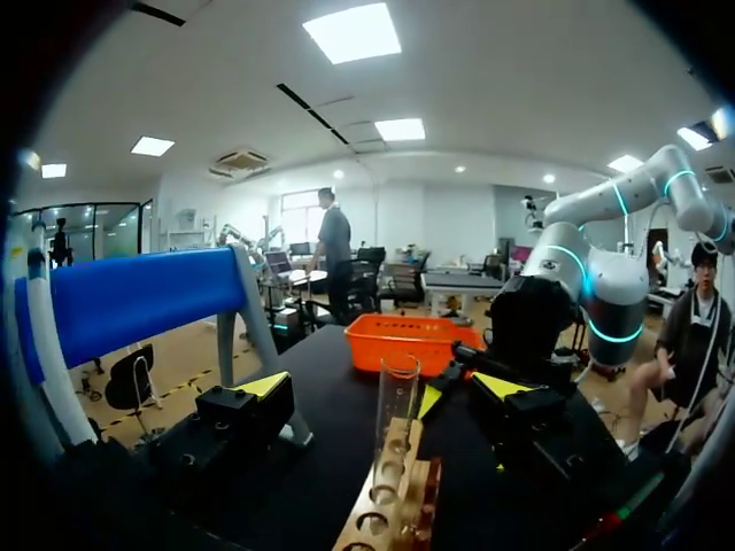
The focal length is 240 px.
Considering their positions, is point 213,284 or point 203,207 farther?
point 203,207

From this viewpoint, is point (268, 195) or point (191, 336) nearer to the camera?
point (191, 336)

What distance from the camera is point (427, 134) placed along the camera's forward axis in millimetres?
2882

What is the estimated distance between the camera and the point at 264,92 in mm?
1628

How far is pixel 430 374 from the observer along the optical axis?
1.567 feet

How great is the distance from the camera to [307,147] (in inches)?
127.41

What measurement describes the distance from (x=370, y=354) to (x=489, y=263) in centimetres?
453.8

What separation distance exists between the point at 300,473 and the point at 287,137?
3.64 m

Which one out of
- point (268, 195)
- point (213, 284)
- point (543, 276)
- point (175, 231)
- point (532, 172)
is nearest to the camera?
point (213, 284)

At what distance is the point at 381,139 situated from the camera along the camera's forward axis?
3.10 metres

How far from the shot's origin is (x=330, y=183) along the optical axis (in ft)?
16.44

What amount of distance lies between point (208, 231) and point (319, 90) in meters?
3.61

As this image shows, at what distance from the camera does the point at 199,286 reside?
186mm

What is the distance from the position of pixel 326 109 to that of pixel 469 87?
1569 millimetres

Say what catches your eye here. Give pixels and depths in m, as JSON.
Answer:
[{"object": "tube", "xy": [396, 402], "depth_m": 0.115}]

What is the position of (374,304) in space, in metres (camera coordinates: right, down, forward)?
(-0.037, 0.136, 1.941)

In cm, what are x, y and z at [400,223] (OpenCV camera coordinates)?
(44.4, -139.5, 514.6)

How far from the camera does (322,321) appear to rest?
175.1 cm
